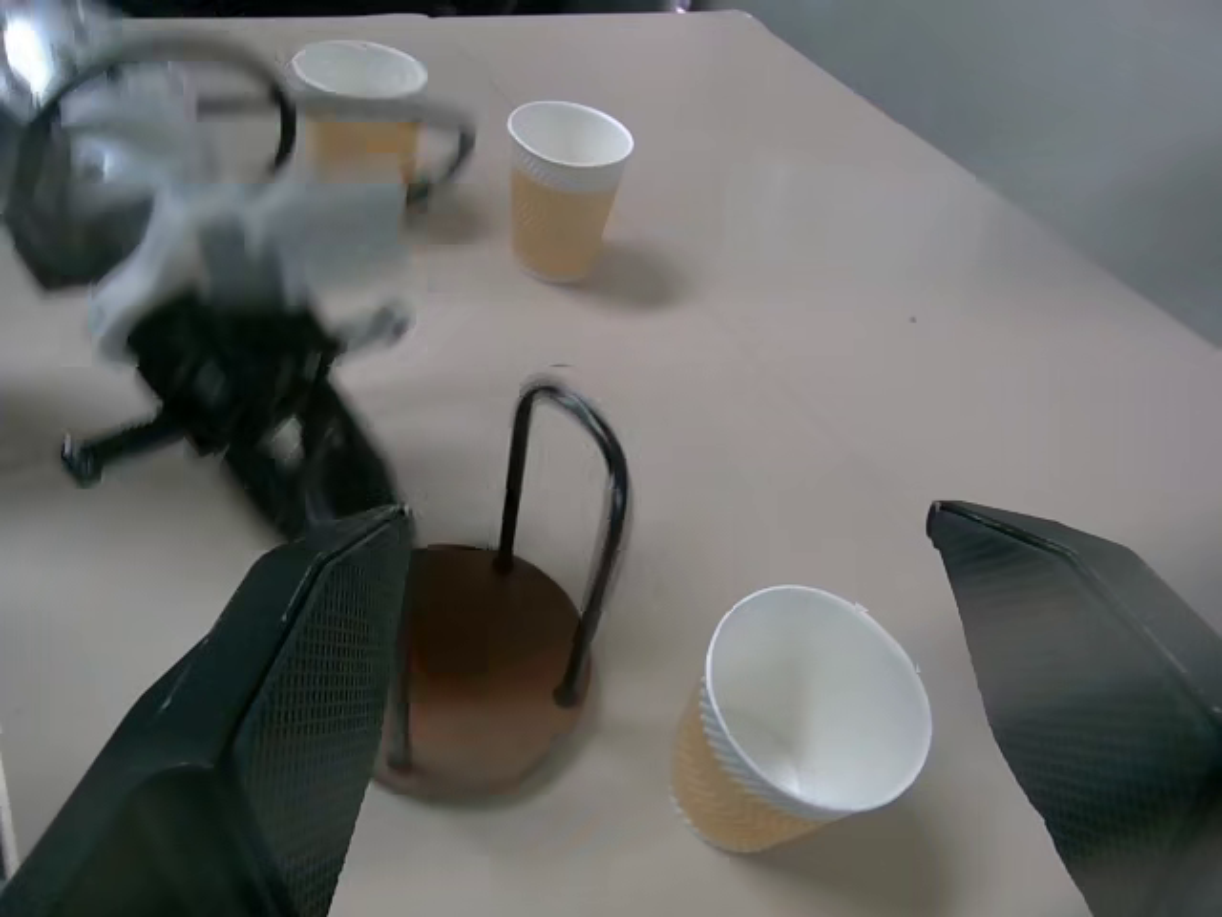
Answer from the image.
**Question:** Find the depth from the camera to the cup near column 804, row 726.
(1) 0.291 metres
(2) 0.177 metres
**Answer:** (1) 0.291 metres

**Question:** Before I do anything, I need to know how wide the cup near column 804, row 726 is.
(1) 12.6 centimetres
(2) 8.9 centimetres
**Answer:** (2) 8.9 centimetres

